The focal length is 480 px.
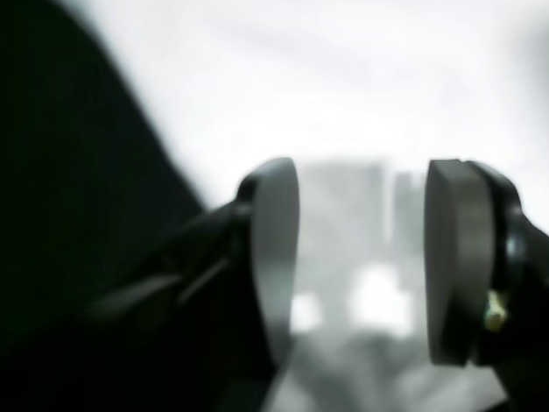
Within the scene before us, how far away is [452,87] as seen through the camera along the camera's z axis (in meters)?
0.169

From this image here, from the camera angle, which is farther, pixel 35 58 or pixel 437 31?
pixel 35 58

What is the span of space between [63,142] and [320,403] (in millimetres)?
159

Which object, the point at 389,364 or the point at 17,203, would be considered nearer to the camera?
the point at 389,364

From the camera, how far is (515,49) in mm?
162

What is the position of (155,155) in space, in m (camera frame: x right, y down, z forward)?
(-0.048, -0.021, 0.216)

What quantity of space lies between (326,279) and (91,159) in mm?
118

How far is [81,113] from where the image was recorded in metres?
0.232

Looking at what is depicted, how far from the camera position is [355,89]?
7.24 inches

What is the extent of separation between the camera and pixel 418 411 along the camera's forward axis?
16.4 centimetres

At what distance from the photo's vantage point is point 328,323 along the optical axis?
180mm

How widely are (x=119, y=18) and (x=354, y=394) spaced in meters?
0.188

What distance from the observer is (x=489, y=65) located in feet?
0.541

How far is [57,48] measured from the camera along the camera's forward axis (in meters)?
0.241

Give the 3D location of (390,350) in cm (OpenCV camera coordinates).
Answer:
(4.3, 5.3, 16.9)

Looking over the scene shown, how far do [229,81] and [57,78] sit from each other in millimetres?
85

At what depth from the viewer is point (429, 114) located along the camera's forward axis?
17.2 centimetres

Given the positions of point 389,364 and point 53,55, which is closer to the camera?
point 389,364

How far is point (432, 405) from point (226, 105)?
142mm

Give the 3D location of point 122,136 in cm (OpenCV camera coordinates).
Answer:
(-6.3, -2.9, 22.3)
